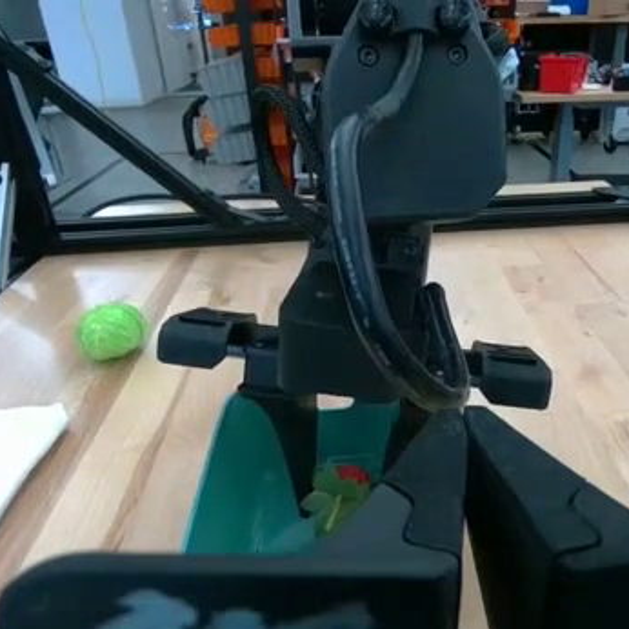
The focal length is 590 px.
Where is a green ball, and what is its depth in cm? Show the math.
Location: (111, 331)
Edges: (112, 302), (112, 359)
Apparent size = 359 - 302 = 57 px
Physical size ≈ 4.5 cm
Distance = focal length · physical size / apparent size = 590 · 4.5 / 57 = 46.6 cm
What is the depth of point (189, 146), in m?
3.587
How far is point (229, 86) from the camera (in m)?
2.476
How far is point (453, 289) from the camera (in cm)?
57.8
